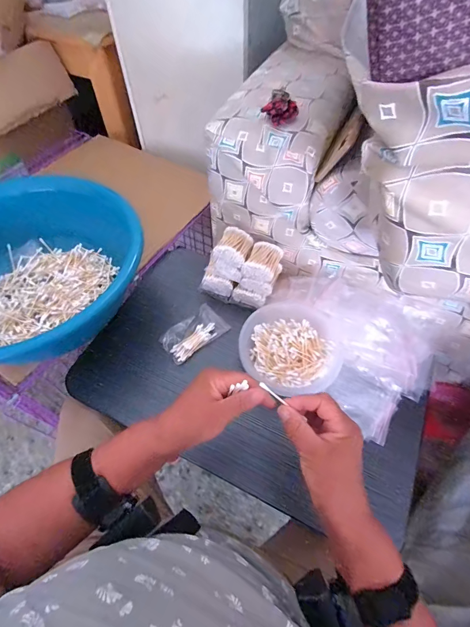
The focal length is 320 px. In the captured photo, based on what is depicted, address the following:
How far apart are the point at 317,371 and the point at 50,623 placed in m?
0.425

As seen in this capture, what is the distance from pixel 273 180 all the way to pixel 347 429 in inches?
14.46

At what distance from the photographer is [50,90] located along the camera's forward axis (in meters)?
0.991

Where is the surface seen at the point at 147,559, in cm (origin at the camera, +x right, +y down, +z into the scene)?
(-7.8, 21.7, 28.3)

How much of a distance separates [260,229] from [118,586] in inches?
20.75

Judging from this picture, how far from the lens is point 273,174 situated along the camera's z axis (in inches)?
19.25

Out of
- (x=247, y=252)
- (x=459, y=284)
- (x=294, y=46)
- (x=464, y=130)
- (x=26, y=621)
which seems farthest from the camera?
(x=294, y=46)

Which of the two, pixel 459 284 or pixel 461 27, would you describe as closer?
pixel 461 27

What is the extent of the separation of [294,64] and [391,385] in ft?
2.010

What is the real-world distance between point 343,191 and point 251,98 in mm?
224

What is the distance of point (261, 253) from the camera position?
0.581m

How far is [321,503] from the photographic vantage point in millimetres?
310

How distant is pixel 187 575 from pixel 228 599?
0.128 ft

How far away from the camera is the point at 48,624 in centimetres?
19.9

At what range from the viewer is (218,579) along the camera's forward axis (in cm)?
28.8

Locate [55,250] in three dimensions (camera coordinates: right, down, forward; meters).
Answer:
(-0.384, -0.133, 0.683)

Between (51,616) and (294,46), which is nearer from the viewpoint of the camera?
(51,616)

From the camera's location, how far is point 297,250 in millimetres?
600

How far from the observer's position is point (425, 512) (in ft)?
2.195

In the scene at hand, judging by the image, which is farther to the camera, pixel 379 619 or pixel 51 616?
pixel 379 619

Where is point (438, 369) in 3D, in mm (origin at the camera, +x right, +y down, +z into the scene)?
(448, 123, 707)

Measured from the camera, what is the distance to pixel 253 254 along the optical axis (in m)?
0.582

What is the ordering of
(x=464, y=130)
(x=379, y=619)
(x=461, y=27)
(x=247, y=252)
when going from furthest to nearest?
(x=247, y=252) > (x=379, y=619) > (x=464, y=130) > (x=461, y=27)
